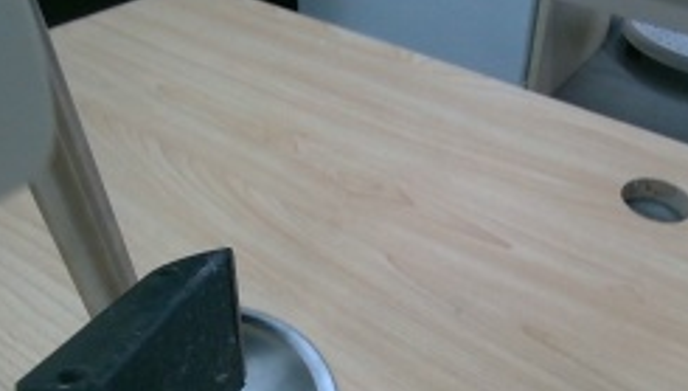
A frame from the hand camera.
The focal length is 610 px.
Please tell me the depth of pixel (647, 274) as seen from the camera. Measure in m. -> 0.340 m
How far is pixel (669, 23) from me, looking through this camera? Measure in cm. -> 131.2 cm
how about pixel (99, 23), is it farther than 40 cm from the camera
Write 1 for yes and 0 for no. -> 1
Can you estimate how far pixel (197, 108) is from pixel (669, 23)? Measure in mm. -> 1215 mm
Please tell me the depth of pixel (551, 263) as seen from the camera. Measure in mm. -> 352 mm
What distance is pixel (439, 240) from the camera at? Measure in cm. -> 37.2 cm
